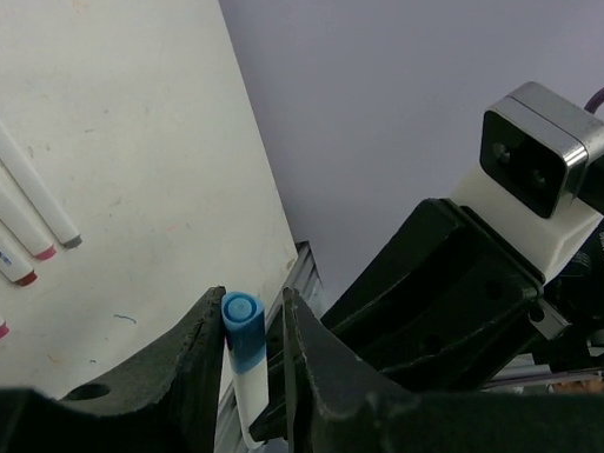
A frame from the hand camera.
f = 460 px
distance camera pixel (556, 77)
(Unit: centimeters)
about 66 centimeters
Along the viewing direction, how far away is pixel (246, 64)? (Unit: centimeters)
about 74 centimeters
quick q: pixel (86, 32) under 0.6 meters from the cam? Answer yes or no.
yes
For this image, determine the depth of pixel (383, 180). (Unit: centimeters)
about 76 centimeters
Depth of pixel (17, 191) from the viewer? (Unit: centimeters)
about 27 centimeters
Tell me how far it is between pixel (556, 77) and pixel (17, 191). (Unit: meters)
about 0.69 meters
